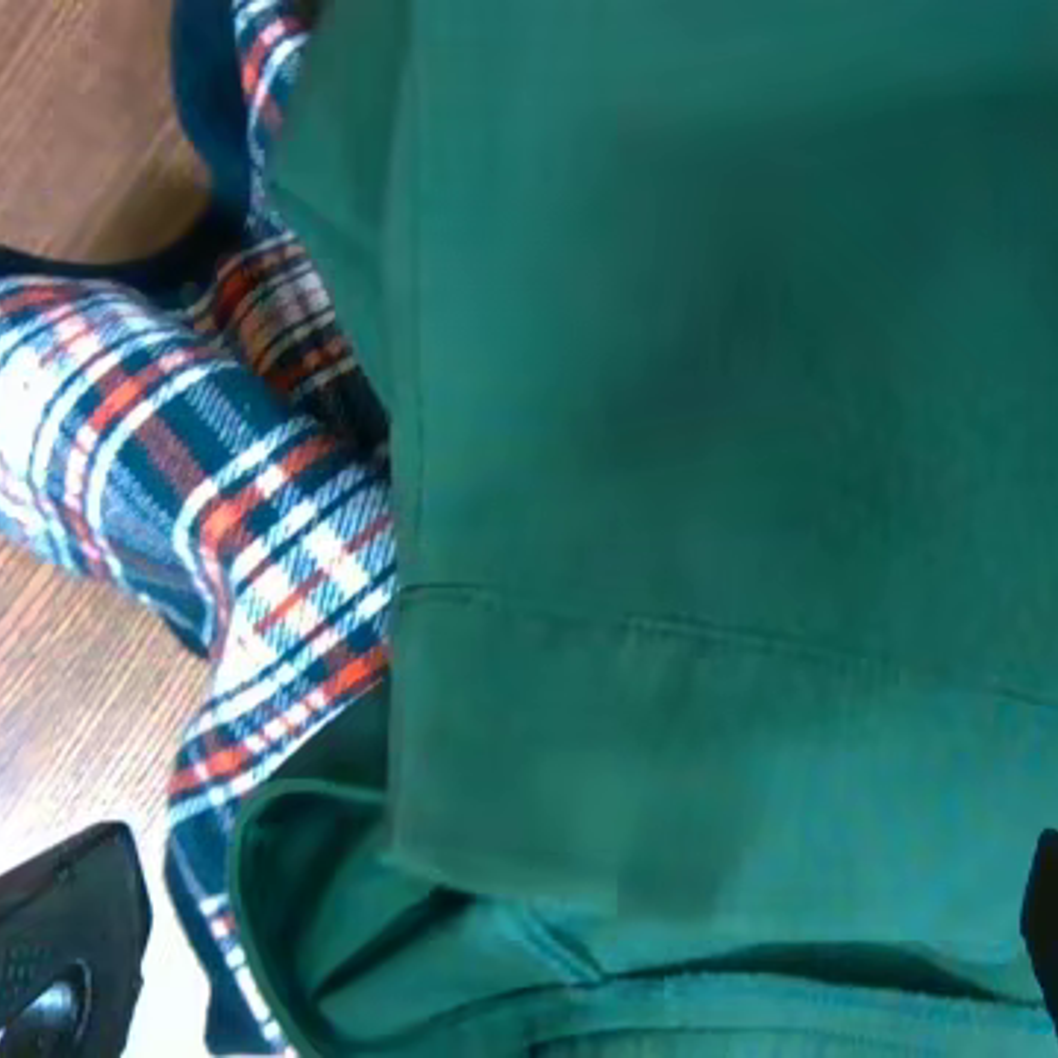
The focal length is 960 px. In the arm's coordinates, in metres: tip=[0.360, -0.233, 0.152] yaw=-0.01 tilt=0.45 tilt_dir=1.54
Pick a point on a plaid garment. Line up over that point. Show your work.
Plaid garment: at (142, 424)
Where the gripper would land: (604, 666)
Offset right in the image ≈ -0.092 m
Offset up in the image ≈ 0.056 m
Image right, in the arm's axes = (cos(yaw), sin(yaw)) = (cos(-0.01), sin(-0.01)) = (1.000, -0.010)
Image up, in the arm's axes = (-sin(yaw), cos(yaw)) = (0.010, 1.000)
Move = offset right · image right + offset up · image up = -0.092 · (1.000, -0.010) + 0.056 · (0.010, 1.000) = (-0.091, 0.057) m
New position = tip + move = (0.360, -0.233) + (-0.091, 0.057) = (0.269, -0.176) m
Length of the move = √((-0.091)² + 0.057²) = 0.107 m
Lined up already (within 0.02 m)? 0.107 ≥ 0.02, so no
